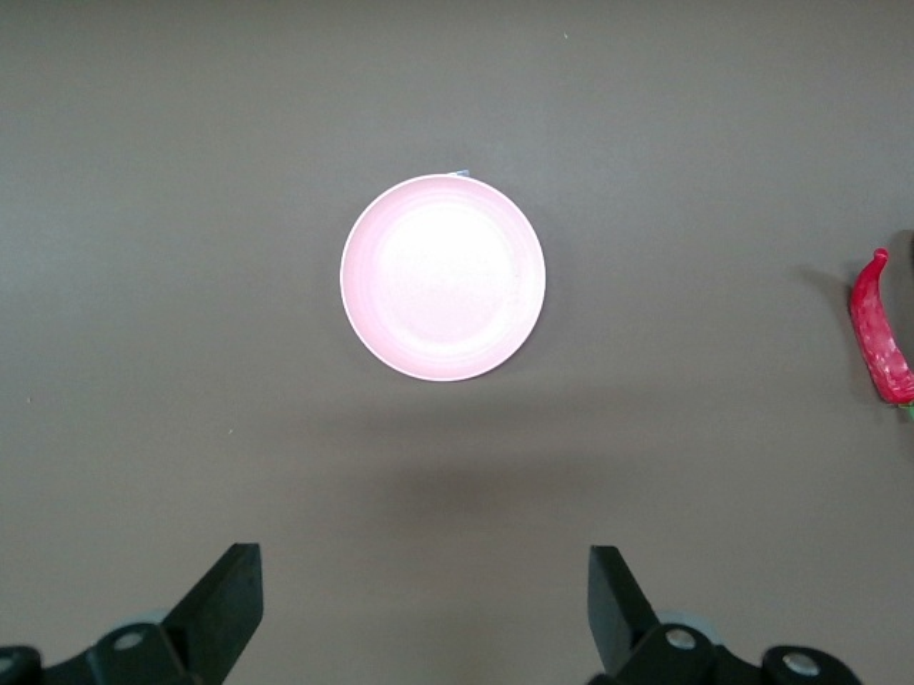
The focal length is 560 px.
I need the distance from the fingertips to the pink plate seen at (x=442, y=278).
about 40.4 centimetres
